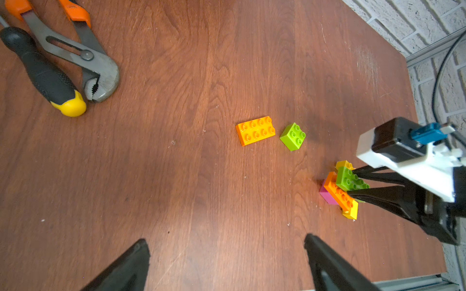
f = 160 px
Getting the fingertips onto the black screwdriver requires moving 172 millimetres to the left, 79 millimetres up and 103 millimetres forward.
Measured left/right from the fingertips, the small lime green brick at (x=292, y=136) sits 106 millimetres to the right.
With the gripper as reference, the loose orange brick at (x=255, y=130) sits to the right.
